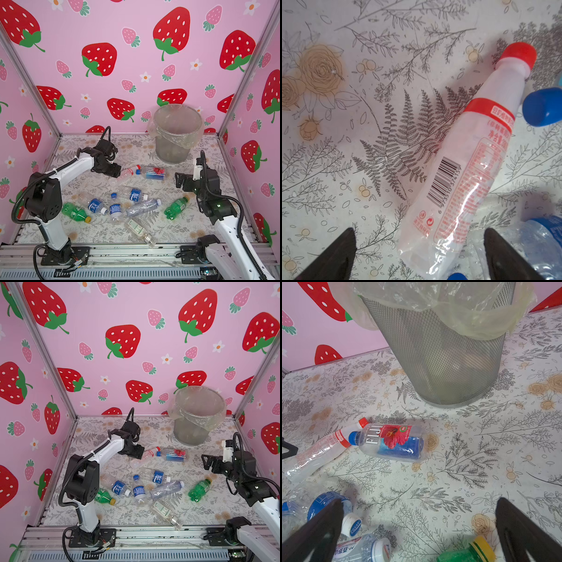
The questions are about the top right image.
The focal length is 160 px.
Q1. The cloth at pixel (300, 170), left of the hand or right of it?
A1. left

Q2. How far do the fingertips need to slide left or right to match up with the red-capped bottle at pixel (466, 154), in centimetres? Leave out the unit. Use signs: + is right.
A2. 3

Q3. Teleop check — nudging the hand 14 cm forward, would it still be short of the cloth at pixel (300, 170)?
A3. Nope.

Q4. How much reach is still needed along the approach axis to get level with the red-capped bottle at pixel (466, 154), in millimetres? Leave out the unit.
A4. 44

